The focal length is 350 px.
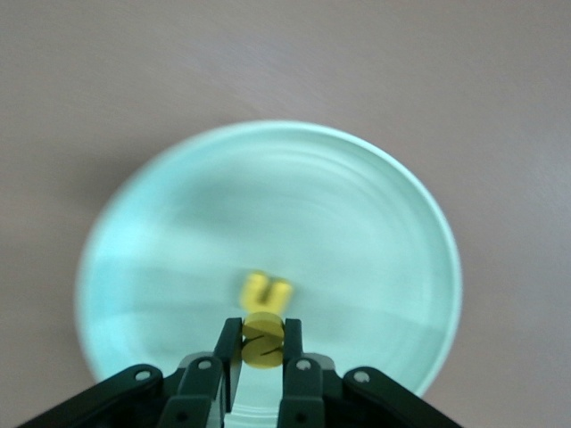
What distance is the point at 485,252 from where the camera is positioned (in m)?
0.214

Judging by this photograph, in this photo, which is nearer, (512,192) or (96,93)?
(96,93)

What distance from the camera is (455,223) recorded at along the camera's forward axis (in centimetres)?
20.7

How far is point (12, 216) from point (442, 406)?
0.291m

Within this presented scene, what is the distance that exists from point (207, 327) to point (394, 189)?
13.1 cm

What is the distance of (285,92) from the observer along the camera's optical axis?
181mm

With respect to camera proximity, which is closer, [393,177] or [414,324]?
[393,177]

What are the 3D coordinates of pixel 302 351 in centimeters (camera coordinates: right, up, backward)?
(0.5, -5.1, -12.9)

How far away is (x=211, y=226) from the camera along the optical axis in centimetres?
18.8

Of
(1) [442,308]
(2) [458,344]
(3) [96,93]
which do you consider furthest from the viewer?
(2) [458,344]

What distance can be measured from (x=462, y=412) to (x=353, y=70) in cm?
23.9

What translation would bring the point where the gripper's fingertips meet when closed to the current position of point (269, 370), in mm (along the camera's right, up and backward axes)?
(0, -36, -49)

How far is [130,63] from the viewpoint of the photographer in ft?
0.560

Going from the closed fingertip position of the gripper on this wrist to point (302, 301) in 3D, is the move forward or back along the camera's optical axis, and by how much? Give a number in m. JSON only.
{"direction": "forward", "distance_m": 0.040}

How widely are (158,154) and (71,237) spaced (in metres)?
0.067

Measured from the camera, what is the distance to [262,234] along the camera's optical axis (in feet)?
0.630

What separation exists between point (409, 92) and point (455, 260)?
3.71 inches

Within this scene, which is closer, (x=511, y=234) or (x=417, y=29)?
(x=417, y=29)

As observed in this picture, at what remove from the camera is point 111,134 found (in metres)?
0.177

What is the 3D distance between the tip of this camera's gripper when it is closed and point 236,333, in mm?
25

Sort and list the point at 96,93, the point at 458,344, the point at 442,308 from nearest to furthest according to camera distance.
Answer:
the point at 96,93 < the point at 442,308 < the point at 458,344

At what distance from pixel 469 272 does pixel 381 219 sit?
0.074 m

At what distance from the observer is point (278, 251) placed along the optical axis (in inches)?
7.69

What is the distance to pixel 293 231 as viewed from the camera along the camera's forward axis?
19.4cm

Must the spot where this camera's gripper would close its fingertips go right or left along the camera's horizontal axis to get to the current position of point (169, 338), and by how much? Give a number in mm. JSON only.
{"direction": "left", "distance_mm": 58}

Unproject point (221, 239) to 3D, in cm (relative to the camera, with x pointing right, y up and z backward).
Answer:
(-3.6, -1.3, -19.0)

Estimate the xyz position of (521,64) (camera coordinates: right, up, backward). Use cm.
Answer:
(13.0, 8.4, -19.0)
